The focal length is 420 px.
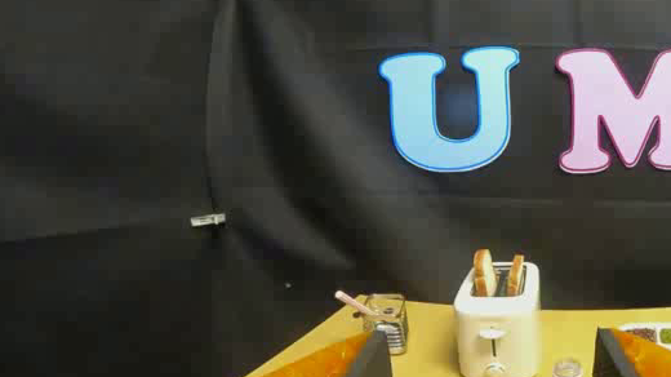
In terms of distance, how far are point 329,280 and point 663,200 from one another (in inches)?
32.16

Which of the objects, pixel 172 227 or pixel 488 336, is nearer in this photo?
pixel 488 336

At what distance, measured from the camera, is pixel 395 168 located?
36.83 inches

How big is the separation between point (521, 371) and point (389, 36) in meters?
0.83

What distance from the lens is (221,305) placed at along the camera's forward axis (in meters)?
1.09

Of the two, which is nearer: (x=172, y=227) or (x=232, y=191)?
(x=172, y=227)

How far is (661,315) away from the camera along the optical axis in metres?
0.62

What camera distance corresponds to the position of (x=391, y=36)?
91.5cm

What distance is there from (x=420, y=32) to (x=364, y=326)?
0.71 metres

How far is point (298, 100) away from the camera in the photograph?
1.00 metres

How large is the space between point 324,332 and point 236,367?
0.46 m

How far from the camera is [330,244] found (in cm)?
102.2

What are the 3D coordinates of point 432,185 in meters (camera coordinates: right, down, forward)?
(0.212, -0.008, 0.906)

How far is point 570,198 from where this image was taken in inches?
31.04

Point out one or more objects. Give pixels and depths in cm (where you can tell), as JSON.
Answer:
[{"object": "small tray", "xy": [665, 338]}, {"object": "small clear cup", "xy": [568, 371]}, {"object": "pen holder", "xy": [385, 316], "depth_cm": 69.2}, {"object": "white toaster", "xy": [497, 320], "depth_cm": 51.6}]

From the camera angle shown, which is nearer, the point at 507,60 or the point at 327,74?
the point at 507,60

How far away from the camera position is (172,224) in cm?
97.9

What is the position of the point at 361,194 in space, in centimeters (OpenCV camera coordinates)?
(5.9, 1.5, 96.1)
